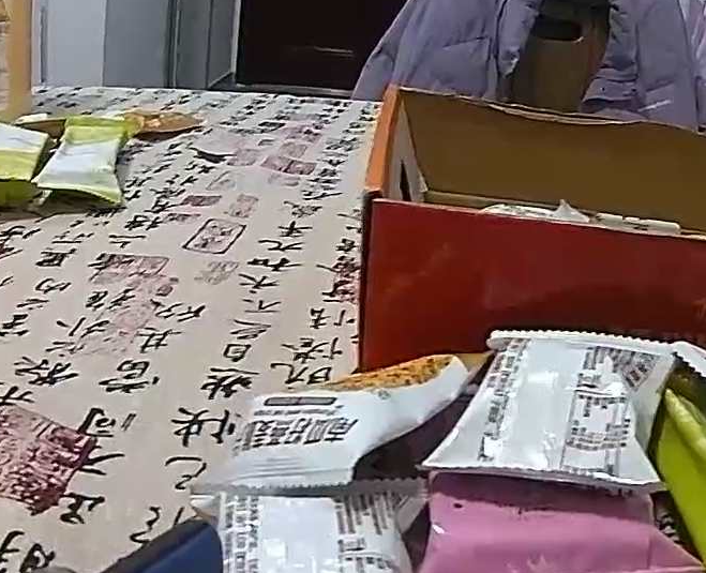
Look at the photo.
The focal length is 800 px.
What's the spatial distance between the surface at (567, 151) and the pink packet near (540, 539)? approximately 327 millimeters
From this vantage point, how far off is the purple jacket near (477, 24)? approximately 1252 millimeters
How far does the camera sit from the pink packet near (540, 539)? approximately 183 millimeters
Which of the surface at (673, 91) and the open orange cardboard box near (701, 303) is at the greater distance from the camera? the surface at (673, 91)
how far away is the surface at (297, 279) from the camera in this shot approximately 369 millimeters
